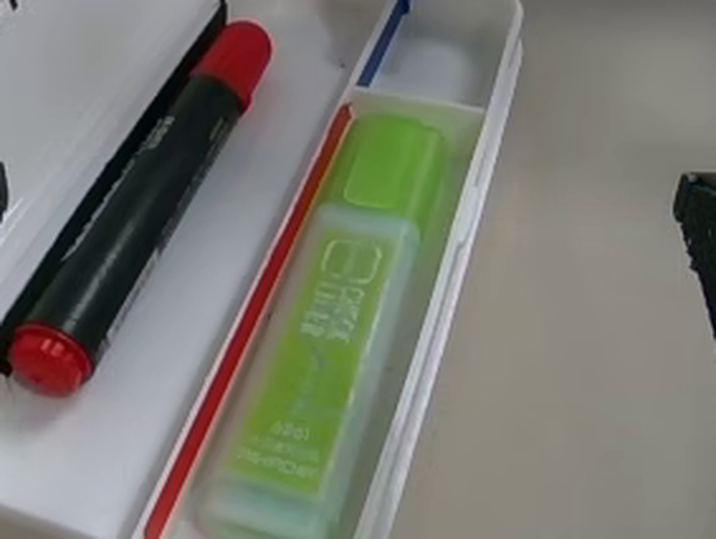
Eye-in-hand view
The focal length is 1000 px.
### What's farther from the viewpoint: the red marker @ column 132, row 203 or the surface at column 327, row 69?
the surface at column 327, row 69

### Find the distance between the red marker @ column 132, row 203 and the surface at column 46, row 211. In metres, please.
0.019 m

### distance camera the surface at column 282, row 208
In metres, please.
0.244 m

